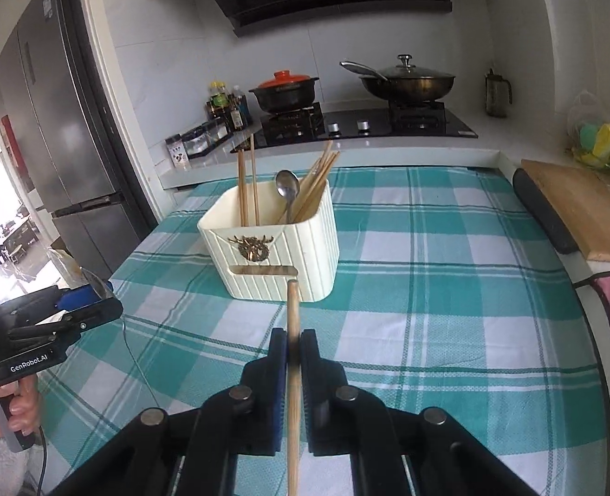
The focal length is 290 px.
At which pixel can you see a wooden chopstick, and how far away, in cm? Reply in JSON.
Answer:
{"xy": [292, 404], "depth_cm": 11.8}

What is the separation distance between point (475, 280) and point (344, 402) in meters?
0.35

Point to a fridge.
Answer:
(51, 133)

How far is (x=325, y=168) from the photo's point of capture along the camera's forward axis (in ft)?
1.25

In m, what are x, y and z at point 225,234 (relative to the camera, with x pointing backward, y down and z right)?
(-0.334, -0.017, -0.095)

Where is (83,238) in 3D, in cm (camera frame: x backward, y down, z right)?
(-115.1, -6.3, -113.8)

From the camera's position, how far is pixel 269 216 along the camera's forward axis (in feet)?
1.44

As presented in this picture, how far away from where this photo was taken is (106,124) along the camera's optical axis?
680mm

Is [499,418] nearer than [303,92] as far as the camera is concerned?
Yes

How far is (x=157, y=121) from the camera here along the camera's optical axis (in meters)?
0.83

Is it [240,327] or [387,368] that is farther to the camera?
[240,327]

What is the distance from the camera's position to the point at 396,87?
0.70 m

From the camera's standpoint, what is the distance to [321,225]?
33.1cm

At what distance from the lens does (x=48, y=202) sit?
1.08 m

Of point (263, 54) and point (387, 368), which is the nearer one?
point (387, 368)

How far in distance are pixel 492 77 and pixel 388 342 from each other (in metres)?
1.08

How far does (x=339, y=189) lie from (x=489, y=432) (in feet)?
1.79

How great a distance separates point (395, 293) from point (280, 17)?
3.634 feet

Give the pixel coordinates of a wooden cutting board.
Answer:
(584, 211)

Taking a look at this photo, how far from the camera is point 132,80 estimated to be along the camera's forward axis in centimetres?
69.2
